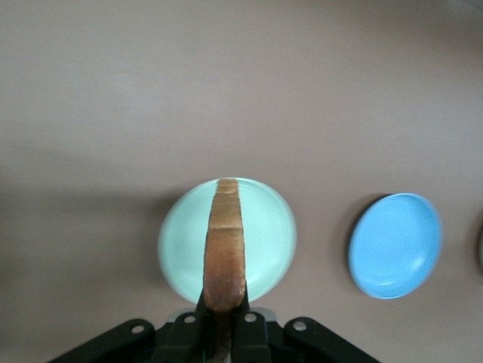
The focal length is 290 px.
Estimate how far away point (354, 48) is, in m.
0.467
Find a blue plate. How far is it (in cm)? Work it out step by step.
Pixel: (395, 247)
Opposite edges: (395, 194), (395, 297)
Apparent size = 297 - 194 = 103 px
Physical size ≈ 19.3 cm
Depth = focal length * physical size / apparent size = 290 * 19.3 / 103 = 54.3 cm
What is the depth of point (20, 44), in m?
0.346
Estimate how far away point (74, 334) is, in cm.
41.0
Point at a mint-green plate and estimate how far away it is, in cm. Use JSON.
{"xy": [267, 217], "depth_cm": 46.0}
